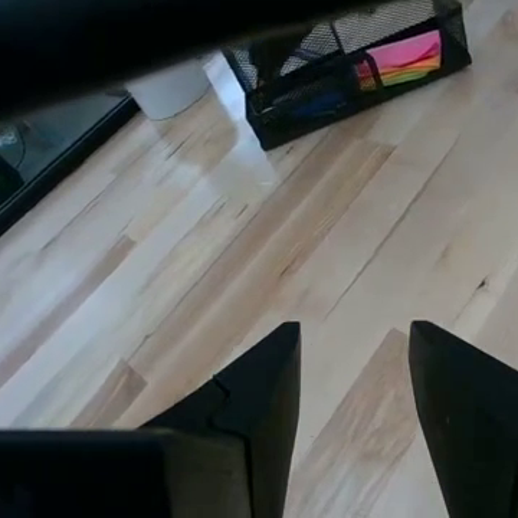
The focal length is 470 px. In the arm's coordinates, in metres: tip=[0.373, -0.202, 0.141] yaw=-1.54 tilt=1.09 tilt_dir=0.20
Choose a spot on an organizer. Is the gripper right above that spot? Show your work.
Organizer: pixel (314, 72)
Spot straight below the gripper: (441, 502)
Offset right in the image ~ -0.047 m
Offset up in the image ~ 0.357 m
Image right, in the arm's axes = (cos(yaw), sin(yaw)) = (cos(-1.54), sin(-1.54)) = (0.031, -1.000)
Image up, in the arm's axes = (-sin(yaw), cos(yaw)) = (1.000, 0.031)
Move = offset right * image right + offset up * image up = -0.047 * (0.031, -1.000) + 0.357 * (1.000, 0.031) = (0.356, 0.058) m
Target = tip + move = (0.373, -0.202) + (0.356, 0.058) = (0.729, -0.144) m
Length of the move = sqrt(0.356**2 + 0.058**2) = 0.361 m
Lined up (within 0.02 m)? 0.361 >= 0.02, so no
